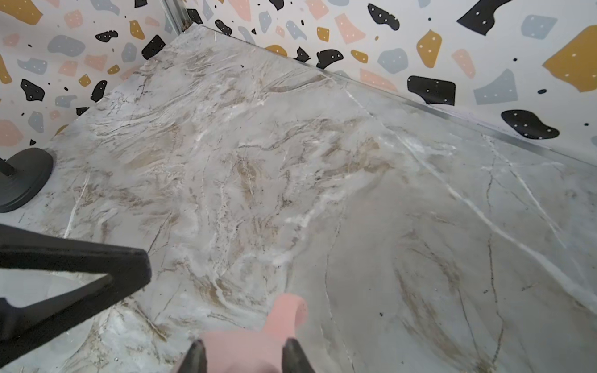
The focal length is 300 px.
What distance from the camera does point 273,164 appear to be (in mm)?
375

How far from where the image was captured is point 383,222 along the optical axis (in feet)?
1.048

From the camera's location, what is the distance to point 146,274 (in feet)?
0.380

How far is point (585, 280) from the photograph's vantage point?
276 millimetres

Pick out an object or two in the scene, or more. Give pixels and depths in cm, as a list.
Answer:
- black stand [21,179]: 40.5 cm

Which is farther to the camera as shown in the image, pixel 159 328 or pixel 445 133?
pixel 445 133

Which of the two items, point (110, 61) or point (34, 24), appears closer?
point (34, 24)

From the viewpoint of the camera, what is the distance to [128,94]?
50.7 centimetres

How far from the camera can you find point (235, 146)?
401 millimetres

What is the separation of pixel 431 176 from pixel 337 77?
189 millimetres

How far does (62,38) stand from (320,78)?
1.555 feet

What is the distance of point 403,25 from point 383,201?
0.626 feet

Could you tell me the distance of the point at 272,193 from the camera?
0.353m

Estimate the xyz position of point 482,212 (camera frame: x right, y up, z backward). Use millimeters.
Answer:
(167, -23, -315)

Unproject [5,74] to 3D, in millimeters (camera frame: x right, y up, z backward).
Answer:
(-506, 181, -436)

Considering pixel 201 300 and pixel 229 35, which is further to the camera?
pixel 229 35

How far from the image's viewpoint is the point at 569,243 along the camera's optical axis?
29.2 cm

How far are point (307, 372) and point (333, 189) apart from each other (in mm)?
272
